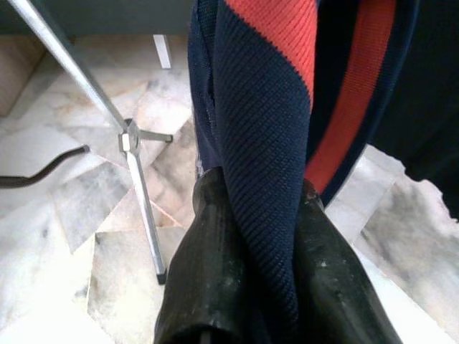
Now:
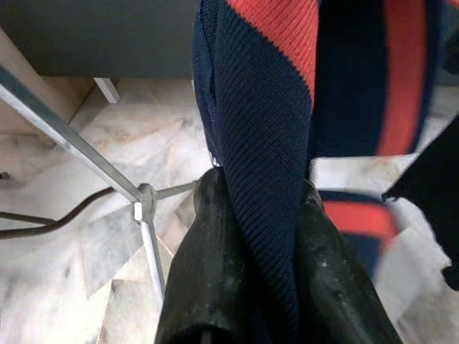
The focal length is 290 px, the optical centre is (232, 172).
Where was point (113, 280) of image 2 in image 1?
[97, 233]
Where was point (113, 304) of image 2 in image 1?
[100, 254]
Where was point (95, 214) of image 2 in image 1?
[66, 175]
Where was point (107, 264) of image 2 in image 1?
[88, 220]
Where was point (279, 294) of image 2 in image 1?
on the gripper
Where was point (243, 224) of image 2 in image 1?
on the gripper
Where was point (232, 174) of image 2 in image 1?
on the gripper
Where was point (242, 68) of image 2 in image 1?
on the gripper
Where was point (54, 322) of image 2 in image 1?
[38, 280]
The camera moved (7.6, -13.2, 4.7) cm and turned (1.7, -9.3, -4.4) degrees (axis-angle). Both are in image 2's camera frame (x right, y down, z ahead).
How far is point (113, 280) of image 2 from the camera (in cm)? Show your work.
Match in image 1: (97, 233)
Lens distortion: small
Corrected for the turn = (97, 233) rotated by (-1.7, 9.3, 4.4) degrees = (146, 230)
Parallax in y = 230 - 280 = -50 px
Pixels from centre = 230 - 172 = 58 px
Depth = (focal length * move down - pixels from centre * move ahead) / parallax = (290 * (-13.2) - 58 * 4.7) / (-50) = (-3828 - 272.6) / (-50) = -4100.6 / (-50) = 82.0 cm
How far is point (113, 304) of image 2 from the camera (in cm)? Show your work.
Match in image 1: (100, 254)
Lens distortion: small
Corrected for the turn = (100, 254) rotated by (-1.7, 9.3, 4.4) degrees = (147, 250)
Parallax in y = 250 - 304 = -54 px
Pixels from centre = 250 - 172 = 78 px
Depth = (focal length * move down - pixels from centre * move ahead) / parallax = (290 * (-13.2) - 78 * 4.7) / (-54) = (-3828 - 366.6) / (-54) = -4194.6 / (-54) = 77.7 cm
